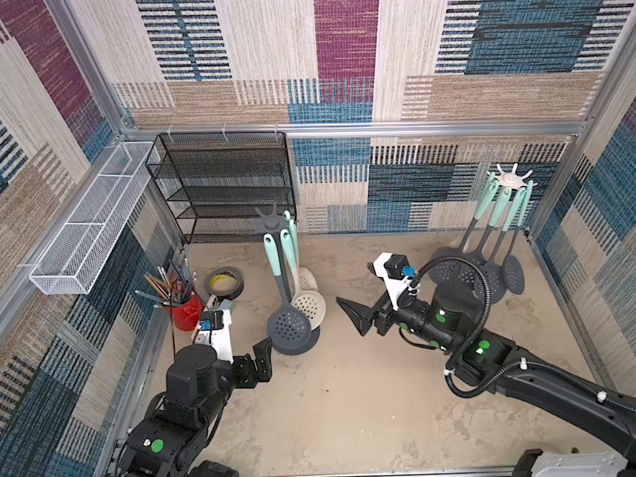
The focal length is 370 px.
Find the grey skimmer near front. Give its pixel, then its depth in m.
(513, 273), 0.955 m
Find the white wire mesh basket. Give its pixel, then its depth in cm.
(74, 259), 72.0 cm
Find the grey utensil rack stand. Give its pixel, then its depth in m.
(271, 222), 0.693 m
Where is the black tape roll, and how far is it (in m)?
(224, 281), 1.100 m
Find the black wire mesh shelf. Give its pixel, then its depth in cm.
(215, 183), 110.2 cm
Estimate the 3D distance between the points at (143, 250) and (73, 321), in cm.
32.5
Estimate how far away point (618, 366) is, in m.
0.896
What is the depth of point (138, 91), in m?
0.879
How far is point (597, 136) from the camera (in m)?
0.949
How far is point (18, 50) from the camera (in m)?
0.653
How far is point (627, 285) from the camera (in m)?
0.858
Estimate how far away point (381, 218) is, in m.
1.219
